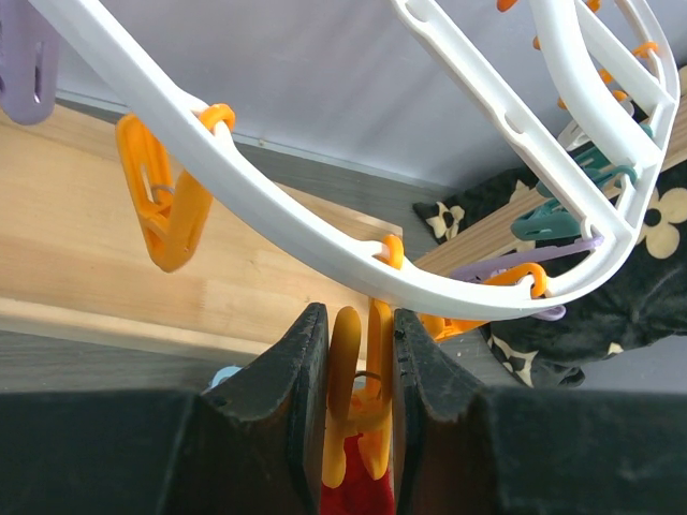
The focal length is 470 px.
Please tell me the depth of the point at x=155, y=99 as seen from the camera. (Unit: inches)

Around 4.3 inches.

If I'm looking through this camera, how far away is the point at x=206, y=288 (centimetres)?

Around 56.9 centimetres.

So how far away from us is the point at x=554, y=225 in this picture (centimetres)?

Around 20.4 centimetres.

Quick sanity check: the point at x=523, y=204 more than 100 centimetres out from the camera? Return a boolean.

False

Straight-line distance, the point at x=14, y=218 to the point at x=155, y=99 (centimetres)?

Around 48.0 centimetres.

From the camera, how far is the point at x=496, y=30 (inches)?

Around 23.6 inches.

